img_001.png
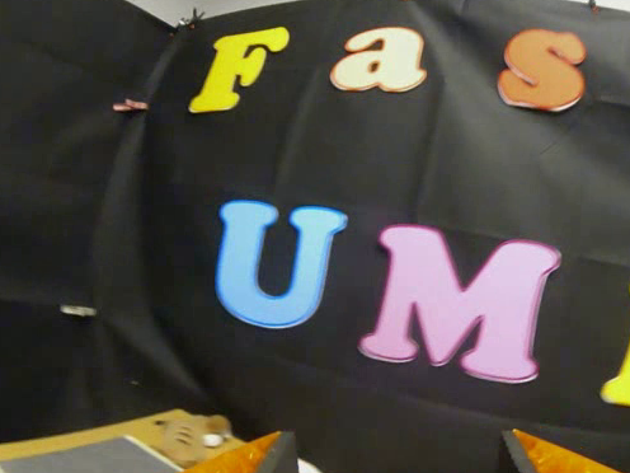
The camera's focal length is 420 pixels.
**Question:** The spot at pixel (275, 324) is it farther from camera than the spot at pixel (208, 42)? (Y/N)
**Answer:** N

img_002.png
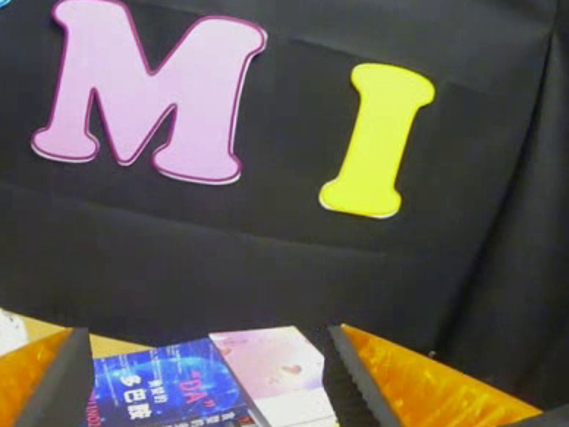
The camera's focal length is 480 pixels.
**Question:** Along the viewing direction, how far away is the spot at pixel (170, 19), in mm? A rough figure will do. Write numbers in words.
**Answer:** seven hundred fifteen millimetres

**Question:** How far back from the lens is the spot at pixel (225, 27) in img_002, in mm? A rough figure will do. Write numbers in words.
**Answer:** seven hundred thirty-three millimetres

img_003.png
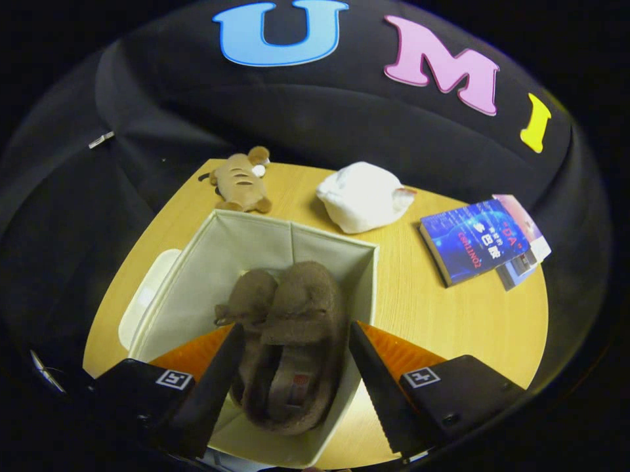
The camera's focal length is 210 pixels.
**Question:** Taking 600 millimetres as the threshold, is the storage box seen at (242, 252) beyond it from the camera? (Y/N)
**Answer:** N

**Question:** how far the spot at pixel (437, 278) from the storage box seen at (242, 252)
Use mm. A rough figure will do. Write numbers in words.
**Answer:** three hundred sixty-one millimetres

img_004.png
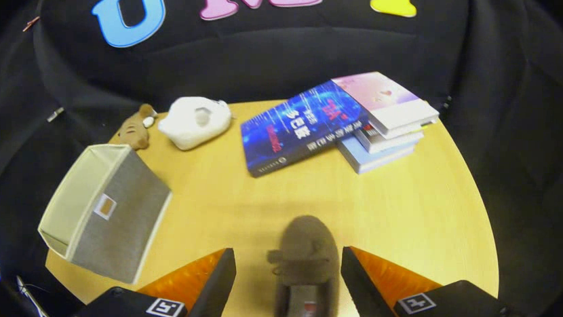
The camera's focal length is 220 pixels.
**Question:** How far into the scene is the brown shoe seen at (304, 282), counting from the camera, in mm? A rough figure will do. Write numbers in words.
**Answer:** two hundred thirty-five millimetres

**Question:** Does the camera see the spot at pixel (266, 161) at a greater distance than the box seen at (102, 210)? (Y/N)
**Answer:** Y

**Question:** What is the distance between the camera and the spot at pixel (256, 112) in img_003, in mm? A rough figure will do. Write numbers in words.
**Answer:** four hundred ninety-seven millimetres

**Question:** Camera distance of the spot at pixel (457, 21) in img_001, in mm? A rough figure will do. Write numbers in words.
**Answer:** eight hundred eighty-four millimetres

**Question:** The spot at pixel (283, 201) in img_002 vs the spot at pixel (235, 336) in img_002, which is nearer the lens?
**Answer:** the spot at pixel (235, 336) in img_002

